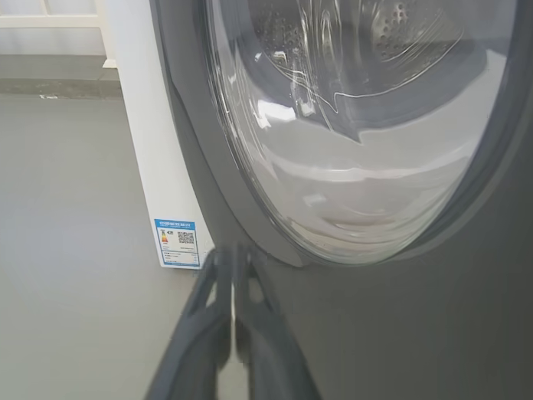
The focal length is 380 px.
Input: Planning a pinch grasp on the blue label sticker: how wide is it? Roughly is fine.
Output: 7 cm
Input: Guess how far the blue label sticker is from the lens. Roughly is fine.
Output: 62 cm
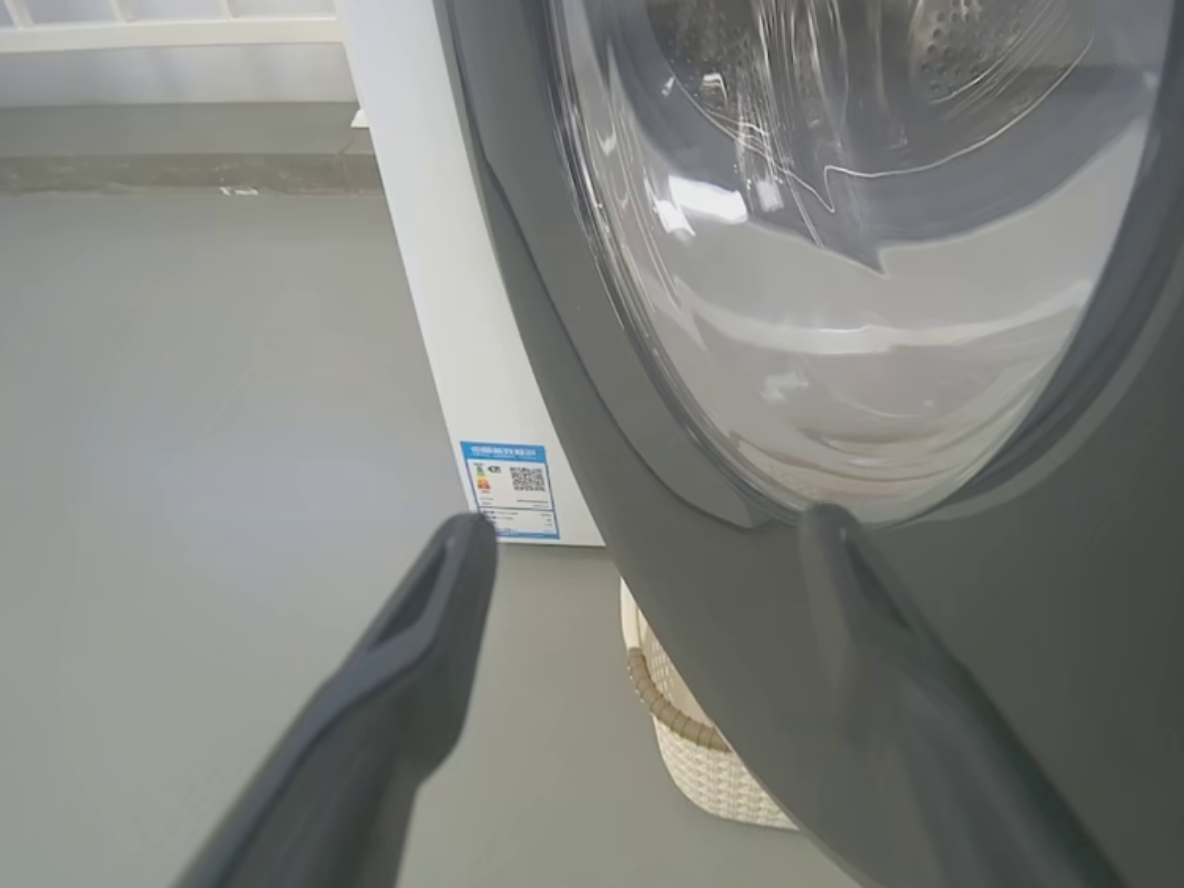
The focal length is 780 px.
Input: Planning a pinch grasp on the small blue label: how wide is it? Roughly is fine.
Output: 6 cm
Input: Guess how far the small blue label is from the lens. Roughly is fine.
Output: 61 cm
